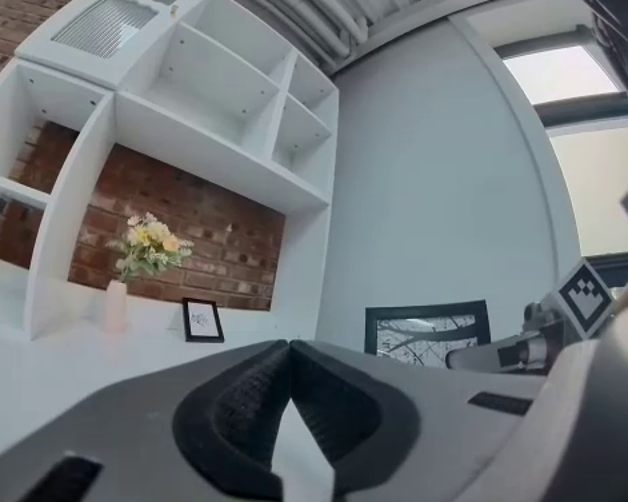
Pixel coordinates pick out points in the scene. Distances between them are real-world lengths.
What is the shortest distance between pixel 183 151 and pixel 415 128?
102.6 centimetres

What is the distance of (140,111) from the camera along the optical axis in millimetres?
277

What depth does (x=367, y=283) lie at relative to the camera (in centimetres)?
89.0

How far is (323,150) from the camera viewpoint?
766mm

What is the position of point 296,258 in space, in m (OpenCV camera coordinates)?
(-0.065, 0.028, 0.752)

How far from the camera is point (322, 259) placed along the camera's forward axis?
2.197 feet

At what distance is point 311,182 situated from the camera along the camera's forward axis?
0.766 metres

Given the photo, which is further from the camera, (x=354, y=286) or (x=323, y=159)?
(x=354, y=286)

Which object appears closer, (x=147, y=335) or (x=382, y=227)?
(x=147, y=335)

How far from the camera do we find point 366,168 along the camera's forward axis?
102.5 cm

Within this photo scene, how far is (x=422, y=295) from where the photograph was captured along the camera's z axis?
2.390ft

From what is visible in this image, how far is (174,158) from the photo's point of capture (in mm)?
464

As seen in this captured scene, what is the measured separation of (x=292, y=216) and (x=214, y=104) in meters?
0.548

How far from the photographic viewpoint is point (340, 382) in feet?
0.215

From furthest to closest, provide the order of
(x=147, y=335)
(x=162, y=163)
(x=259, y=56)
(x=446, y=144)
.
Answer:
(x=446, y=144)
(x=259, y=56)
(x=162, y=163)
(x=147, y=335)

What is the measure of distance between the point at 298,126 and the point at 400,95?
0.737 meters

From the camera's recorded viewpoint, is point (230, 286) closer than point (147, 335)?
No

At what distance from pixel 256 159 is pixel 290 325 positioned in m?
0.555

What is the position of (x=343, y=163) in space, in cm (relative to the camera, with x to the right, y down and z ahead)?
(18.3, -51.9, 113.9)

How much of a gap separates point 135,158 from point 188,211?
0.261m

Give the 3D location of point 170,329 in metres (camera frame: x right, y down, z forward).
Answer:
(-0.417, 0.240, 0.487)

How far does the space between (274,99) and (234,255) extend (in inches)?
23.34

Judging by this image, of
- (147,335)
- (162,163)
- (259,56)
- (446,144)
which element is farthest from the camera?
(446,144)
